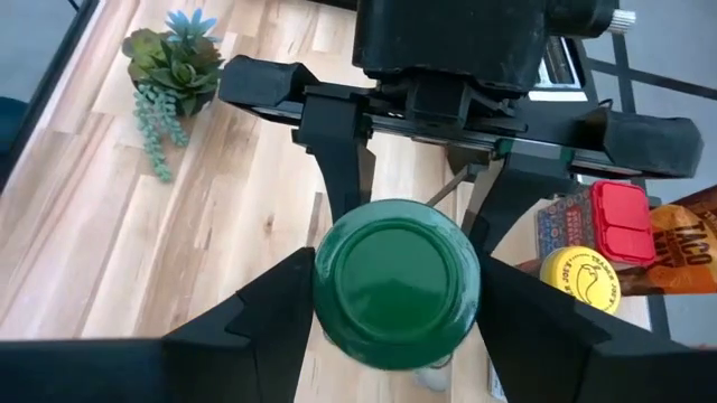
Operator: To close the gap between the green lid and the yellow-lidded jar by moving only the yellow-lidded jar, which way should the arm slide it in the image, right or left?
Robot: left
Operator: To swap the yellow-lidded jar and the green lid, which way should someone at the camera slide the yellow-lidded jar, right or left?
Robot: left
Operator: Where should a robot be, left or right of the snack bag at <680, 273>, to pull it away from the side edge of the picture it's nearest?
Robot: left
